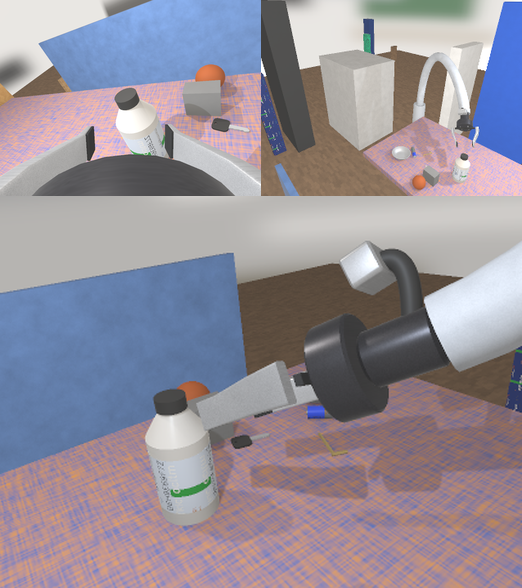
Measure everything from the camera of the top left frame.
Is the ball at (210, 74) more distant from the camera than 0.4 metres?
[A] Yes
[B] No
[B] No
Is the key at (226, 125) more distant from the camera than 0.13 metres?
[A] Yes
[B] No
[A] Yes
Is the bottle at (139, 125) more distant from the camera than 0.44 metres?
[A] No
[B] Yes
[A] No
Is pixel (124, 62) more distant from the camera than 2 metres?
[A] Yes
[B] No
[B] No
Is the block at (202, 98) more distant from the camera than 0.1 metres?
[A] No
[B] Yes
[B] Yes
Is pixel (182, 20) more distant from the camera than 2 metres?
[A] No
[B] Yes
[A] No
